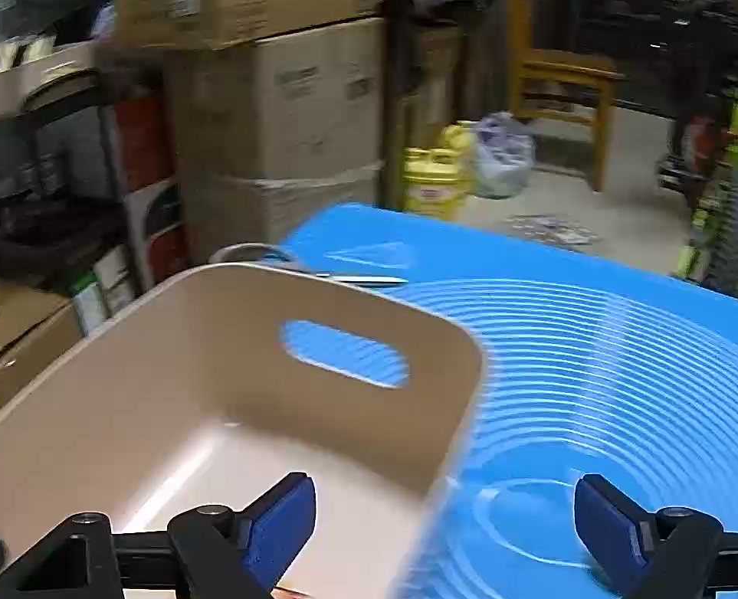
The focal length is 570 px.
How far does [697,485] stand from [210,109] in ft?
3.184

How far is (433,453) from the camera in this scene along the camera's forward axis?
330 millimetres

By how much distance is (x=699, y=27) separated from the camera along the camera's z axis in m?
1.159

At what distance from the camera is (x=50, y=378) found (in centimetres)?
27.0

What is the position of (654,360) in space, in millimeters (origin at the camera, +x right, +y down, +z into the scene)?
(244, 50, 448)

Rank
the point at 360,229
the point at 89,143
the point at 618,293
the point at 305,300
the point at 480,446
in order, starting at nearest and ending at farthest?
the point at 305,300 < the point at 480,446 < the point at 618,293 < the point at 360,229 < the point at 89,143

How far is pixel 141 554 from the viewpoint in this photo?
0.085 meters

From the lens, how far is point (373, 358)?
463 millimetres

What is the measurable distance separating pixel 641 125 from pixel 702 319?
2.570 m

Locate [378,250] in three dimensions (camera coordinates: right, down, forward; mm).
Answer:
(10, -52, 606)

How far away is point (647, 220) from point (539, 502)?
1.649 metres

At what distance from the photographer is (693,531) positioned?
3.03 inches

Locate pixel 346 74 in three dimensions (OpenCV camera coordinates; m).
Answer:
(-0.056, -0.459, 1.113)

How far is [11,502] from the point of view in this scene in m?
0.247

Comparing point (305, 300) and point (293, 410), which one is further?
point (293, 410)

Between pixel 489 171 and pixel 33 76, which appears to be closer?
pixel 33 76

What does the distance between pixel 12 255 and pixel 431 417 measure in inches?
41.93

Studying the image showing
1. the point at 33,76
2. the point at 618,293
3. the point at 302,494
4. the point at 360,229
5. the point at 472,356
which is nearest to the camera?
the point at 302,494

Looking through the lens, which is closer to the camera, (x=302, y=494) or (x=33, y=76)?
(x=302, y=494)

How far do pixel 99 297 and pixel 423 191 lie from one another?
89.1 centimetres

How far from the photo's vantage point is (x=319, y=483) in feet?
1.164

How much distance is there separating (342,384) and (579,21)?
3013 millimetres

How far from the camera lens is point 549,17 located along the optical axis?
8.308ft
